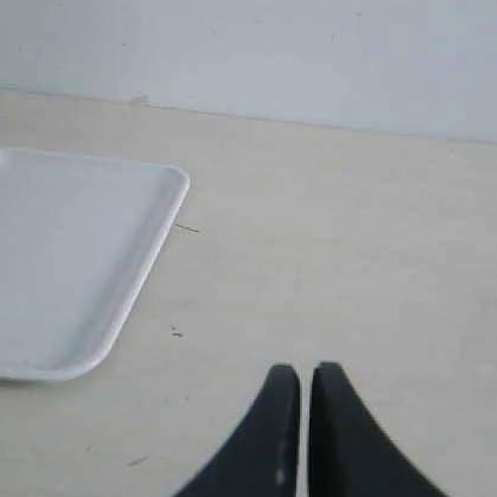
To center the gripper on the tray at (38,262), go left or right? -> left
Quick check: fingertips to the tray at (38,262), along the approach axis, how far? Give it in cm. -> 29.3 cm
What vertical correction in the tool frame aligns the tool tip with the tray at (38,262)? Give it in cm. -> down: 8.4 cm
